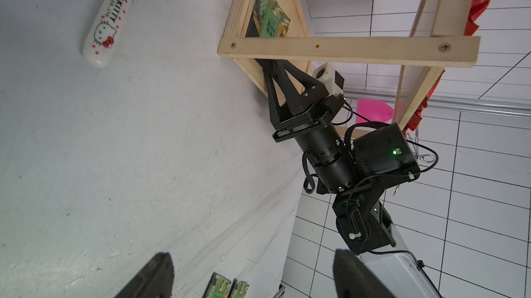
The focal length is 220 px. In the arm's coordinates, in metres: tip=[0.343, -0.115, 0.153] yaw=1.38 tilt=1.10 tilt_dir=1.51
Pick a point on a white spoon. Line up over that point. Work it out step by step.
White spoon: pixel (112, 11)
Spot straight below the gripper: (74, 180)
Gap right in the image ~ 0.045 m
Gap up in the image ~ 0.103 m
Image right, in the arm's axes = (cos(yaw), sin(yaw)) = (cos(1.38), sin(1.38)) = (0.190, 0.982)
Image up, in the arm's axes = (-sin(yaw), cos(yaw)) = (-0.982, 0.190)
Move = gap right * image right + gap up * image up = 0.045 * (0.190, 0.982) + 0.103 * (-0.982, 0.190) = (-0.093, 0.064) m
Target = tip + move = (0.343, -0.115) + (-0.093, 0.064) = (0.250, -0.051) m
Length of the move = sqrt((-0.093)**2 + 0.064**2) = 0.113 m
Lined up already (within 0.02 m)? 0.113 >= 0.02, so no
